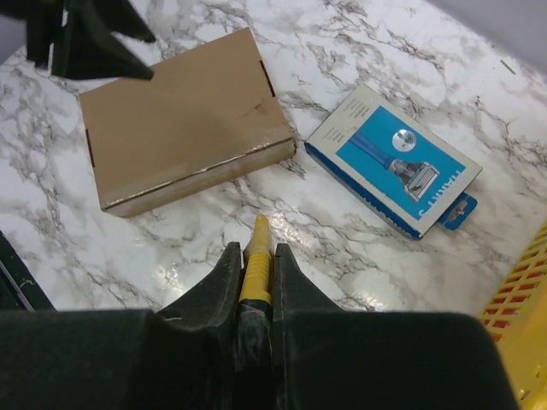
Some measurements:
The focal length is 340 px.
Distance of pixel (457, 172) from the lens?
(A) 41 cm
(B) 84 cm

A

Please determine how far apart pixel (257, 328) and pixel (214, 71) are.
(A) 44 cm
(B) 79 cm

A

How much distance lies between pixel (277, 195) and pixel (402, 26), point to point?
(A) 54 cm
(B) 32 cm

B

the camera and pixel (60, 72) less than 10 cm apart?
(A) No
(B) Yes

A

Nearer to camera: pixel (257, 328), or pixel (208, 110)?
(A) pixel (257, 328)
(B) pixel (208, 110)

A

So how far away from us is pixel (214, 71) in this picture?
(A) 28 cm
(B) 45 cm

B

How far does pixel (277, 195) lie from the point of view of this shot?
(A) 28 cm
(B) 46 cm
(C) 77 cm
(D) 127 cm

B

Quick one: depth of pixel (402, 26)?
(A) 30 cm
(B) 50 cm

B

